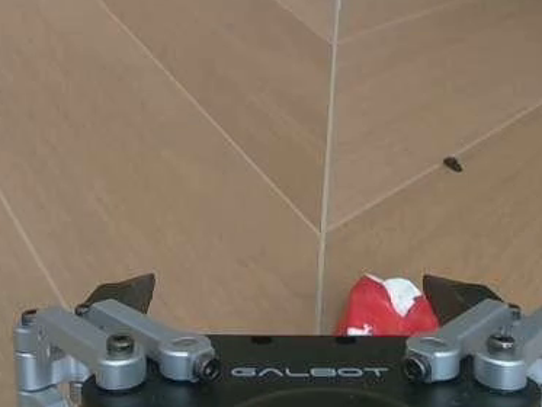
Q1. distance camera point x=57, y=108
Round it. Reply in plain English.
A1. Looking through the camera, point x=57, y=108 is about 37 centimeters away.

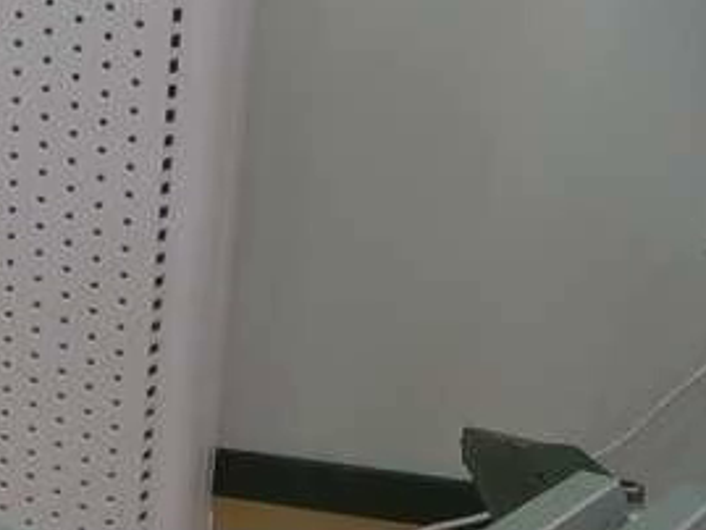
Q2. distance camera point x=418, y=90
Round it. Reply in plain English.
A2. Looking through the camera, point x=418, y=90 is about 109 centimeters away.

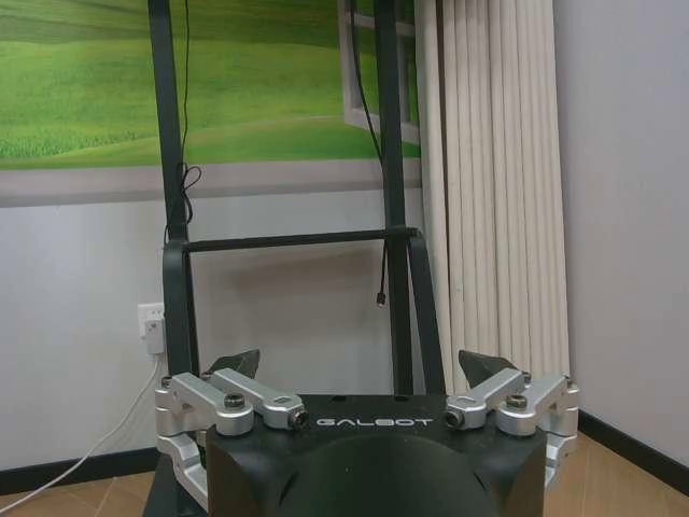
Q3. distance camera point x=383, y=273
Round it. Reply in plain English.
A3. Looking through the camera, point x=383, y=273 is about 107 centimeters away.

